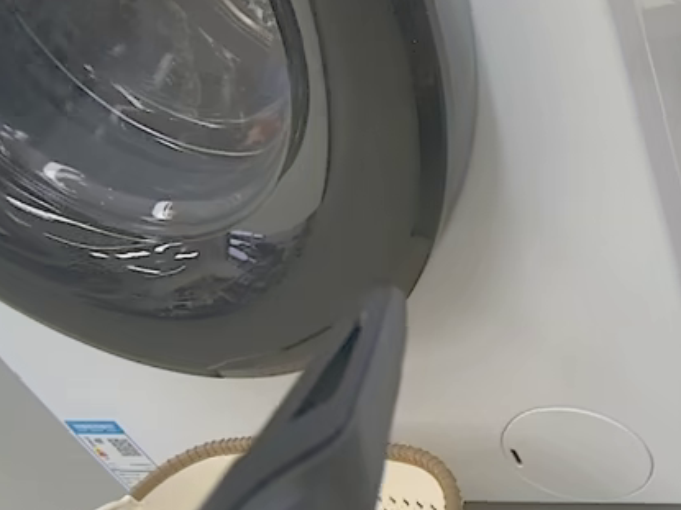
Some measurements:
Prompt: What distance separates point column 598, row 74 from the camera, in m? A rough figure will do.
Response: 0.35 meters

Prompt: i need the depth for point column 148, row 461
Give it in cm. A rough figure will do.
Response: 78 centimeters

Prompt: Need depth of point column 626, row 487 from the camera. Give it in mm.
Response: 538 millimeters

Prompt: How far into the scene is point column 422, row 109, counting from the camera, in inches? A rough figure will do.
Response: 14 inches

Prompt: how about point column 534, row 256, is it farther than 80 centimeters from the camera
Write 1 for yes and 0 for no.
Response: 0

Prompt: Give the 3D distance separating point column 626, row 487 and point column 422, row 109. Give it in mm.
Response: 330 millimeters

